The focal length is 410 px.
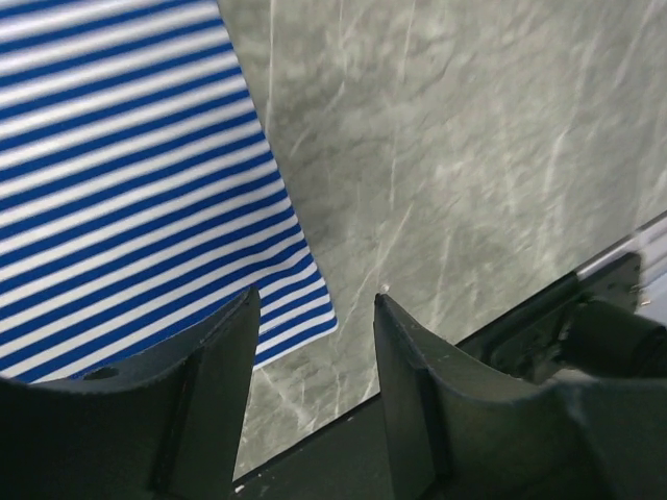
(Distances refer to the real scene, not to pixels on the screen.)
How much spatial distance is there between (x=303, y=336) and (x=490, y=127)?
175mm

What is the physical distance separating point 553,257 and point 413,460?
0.981 ft

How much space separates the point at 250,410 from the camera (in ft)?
0.760

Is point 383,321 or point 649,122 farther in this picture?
point 649,122

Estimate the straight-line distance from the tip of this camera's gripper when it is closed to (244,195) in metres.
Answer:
0.075

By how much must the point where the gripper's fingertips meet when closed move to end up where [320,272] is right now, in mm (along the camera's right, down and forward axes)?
(-1, -7, 79)

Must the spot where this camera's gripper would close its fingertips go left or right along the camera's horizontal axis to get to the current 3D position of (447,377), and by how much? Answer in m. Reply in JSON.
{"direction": "right", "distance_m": 0.027}

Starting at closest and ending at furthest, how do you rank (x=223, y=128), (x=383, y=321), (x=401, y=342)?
(x=401, y=342), (x=383, y=321), (x=223, y=128)

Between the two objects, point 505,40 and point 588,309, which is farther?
point 588,309

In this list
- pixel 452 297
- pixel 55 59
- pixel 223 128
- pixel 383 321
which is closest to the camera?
pixel 383 321

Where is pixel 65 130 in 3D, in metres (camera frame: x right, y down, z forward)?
(-0.103, -0.047, 0.156)

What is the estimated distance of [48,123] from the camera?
6.03 inches

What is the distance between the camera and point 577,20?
0.270 metres

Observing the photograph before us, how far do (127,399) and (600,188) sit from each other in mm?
380

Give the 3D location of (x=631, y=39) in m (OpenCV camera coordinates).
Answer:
(0.223, -0.159, 0.301)

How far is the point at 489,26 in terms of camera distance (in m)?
0.237

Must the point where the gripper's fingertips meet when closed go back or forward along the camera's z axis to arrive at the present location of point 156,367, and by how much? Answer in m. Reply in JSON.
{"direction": "back", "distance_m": 0.071}

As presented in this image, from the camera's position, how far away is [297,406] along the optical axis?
247mm

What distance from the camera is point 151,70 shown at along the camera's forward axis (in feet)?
0.539

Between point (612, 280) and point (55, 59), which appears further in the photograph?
point (612, 280)

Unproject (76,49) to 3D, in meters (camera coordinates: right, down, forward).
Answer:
(-0.096, -0.076, 0.151)

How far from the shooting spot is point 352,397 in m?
0.266

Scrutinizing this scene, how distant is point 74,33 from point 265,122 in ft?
0.260

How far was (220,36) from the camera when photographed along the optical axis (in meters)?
0.173

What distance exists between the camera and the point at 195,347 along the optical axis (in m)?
0.091

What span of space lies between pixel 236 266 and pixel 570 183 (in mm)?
264

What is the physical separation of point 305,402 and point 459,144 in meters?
0.184
